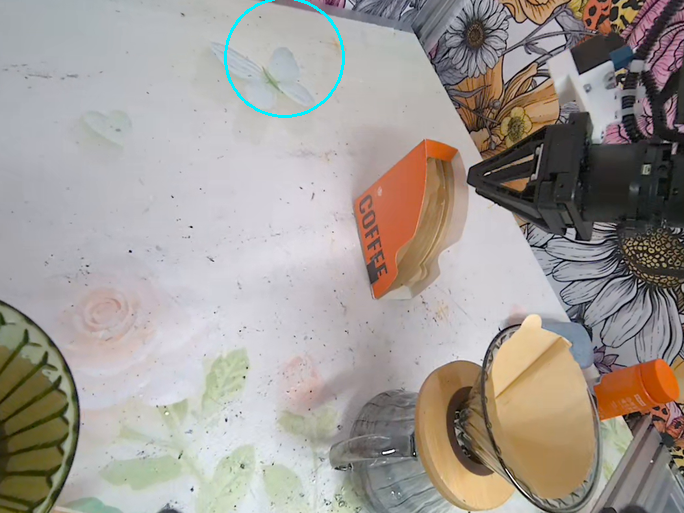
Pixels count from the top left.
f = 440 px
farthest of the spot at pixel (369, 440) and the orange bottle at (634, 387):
The orange bottle at (634, 387).
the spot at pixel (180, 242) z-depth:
39 cm.
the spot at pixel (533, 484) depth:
23 cm.
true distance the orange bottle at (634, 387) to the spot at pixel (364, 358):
36 cm.
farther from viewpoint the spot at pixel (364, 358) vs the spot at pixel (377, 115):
The spot at pixel (377, 115).
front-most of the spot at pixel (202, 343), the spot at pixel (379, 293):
The spot at pixel (202, 343).
